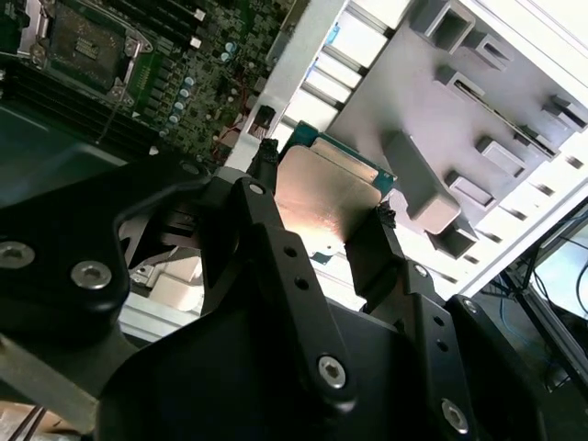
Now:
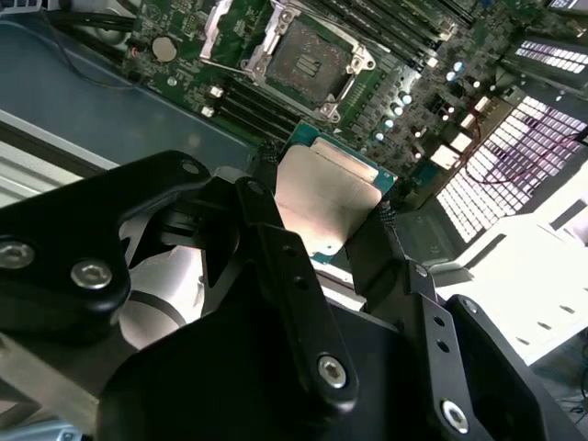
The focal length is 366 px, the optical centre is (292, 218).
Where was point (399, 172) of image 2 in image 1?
[209, 155]
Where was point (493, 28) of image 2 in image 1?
[259, 9]
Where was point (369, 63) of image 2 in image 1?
[147, 46]
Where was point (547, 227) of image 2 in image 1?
hidden
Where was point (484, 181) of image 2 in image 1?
hidden
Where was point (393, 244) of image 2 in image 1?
on the gripper
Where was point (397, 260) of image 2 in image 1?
on the gripper
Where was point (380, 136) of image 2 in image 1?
[174, 119]
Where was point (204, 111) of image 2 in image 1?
out of view
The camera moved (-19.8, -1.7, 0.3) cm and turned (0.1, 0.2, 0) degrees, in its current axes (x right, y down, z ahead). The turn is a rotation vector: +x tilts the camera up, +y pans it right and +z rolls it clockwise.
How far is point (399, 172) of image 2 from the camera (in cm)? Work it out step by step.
Match in image 1: (209, 155)
Lens distortion: small
Without the rotation = (209, 155) rotated by (-0.1, -0.2, 0) degrees = (208, 156)
Parallax in x = 208 - 399 = -191 px
Pixels from centre = 208 - 292 = -84 px
Depth = (focal length × move right - pixels from centre × move ahead) / parallax = (366 × (-19.8) - (-84) × 0.3) / (-191) = (-7246.8 - (-25.2)) / (-191) = -7221.6 / (-191) = 37.8 cm
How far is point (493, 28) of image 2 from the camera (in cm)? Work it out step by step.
Match in image 1: (259, 9)
Lens distortion: small
Without the rotation = (259, 9) rotated by (-0.1, -0.2, 0) degrees = (258, 10)
Parallax in x = 258 - 493 = -235 px
Pixels from centre = 258 - 292 = -34 px
Depth = (focal length × move right - pixels from centre × move ahead) / parallax = (366 × (-19.8) - (-34) × 0.3) / (-235) = (-7246.8 - (-10.2)) / (-235) = -7236.6 / (-235) = 30.8 cm
